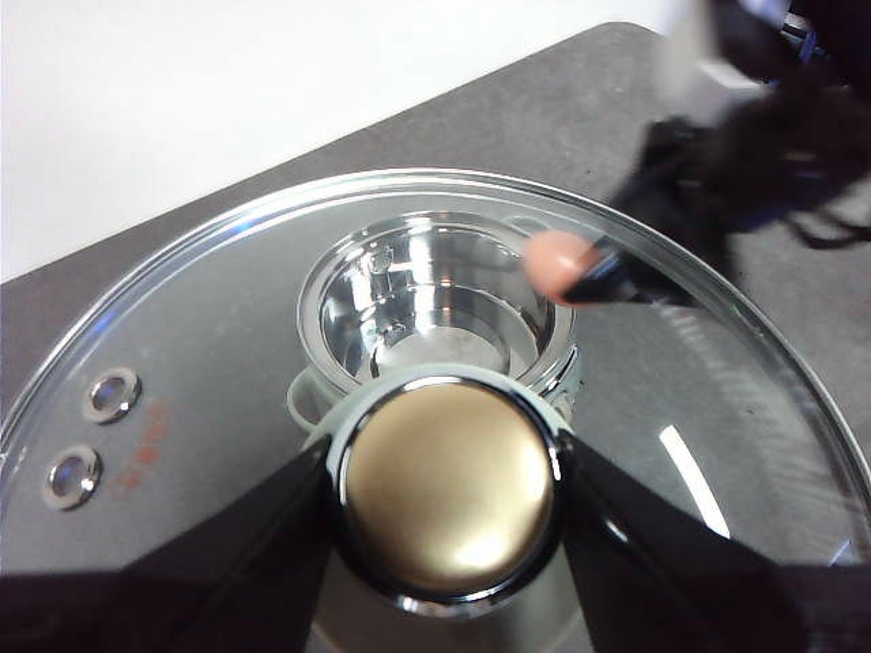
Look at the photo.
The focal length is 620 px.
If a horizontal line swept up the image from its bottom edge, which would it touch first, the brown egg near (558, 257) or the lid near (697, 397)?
the lid
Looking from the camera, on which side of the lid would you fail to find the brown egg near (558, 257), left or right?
right
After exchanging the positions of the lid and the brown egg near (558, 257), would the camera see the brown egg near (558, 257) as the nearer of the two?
no
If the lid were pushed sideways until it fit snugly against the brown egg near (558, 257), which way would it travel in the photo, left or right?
left
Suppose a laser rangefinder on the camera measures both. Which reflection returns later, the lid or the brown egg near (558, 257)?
the lid
